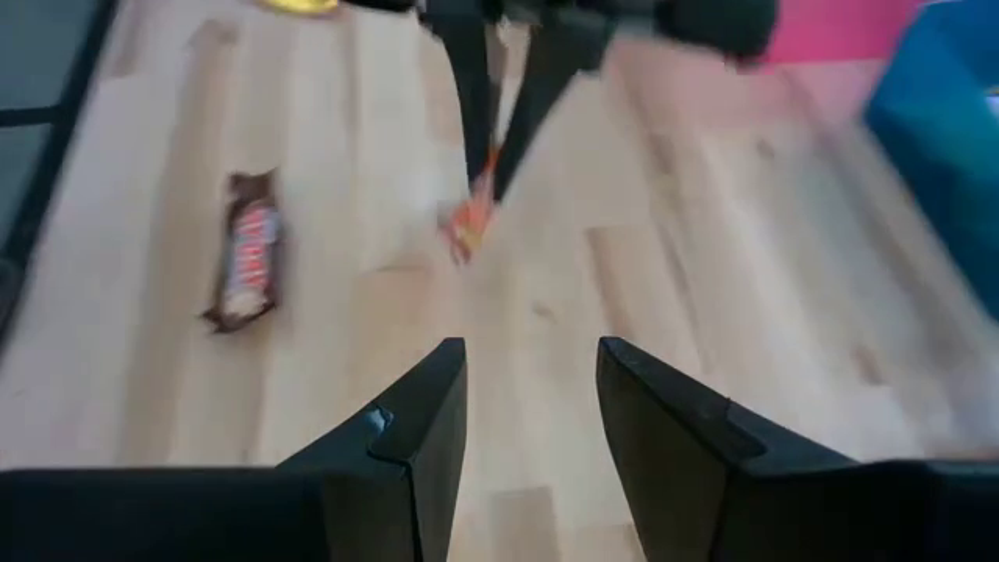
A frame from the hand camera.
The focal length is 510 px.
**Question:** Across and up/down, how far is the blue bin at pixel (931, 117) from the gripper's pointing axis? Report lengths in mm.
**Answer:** Right: 230 millimeters and up: 41 millimeters

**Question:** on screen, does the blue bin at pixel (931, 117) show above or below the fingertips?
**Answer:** Above

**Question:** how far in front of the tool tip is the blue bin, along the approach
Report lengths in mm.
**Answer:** ~198 millimeters

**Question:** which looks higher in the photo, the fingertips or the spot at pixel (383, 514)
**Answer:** The fingertips

